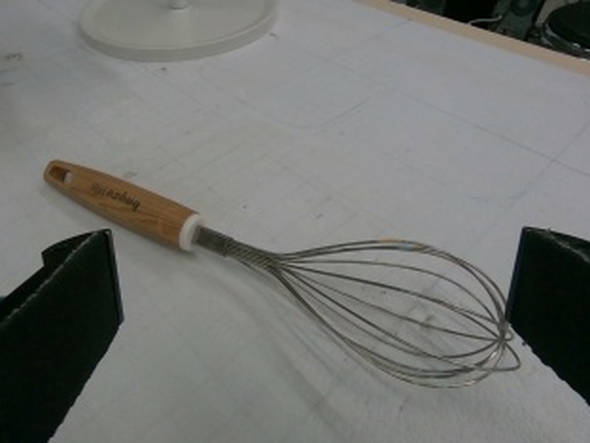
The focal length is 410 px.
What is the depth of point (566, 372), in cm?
7.8
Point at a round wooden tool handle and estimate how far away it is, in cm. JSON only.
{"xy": [127, 203], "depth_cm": 22.4}
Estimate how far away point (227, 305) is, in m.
0.202
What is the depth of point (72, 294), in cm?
6.1
